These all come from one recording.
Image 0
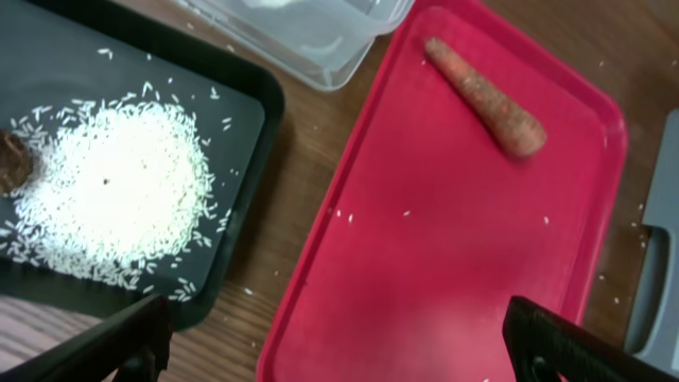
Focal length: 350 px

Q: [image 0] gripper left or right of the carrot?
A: Left
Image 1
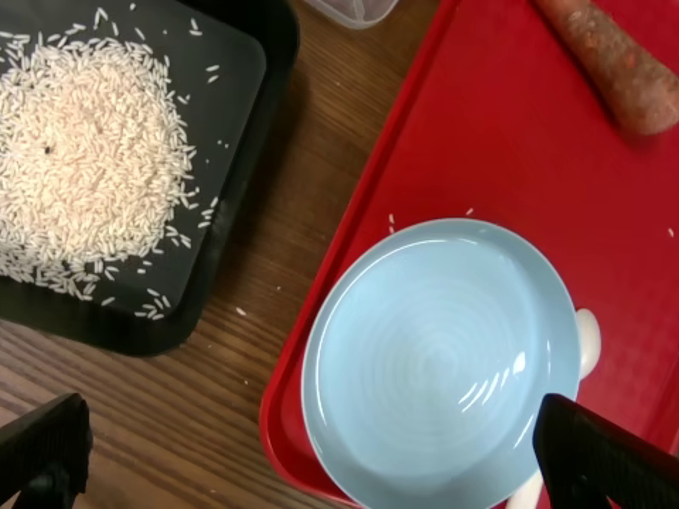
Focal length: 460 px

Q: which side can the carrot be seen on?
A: Right
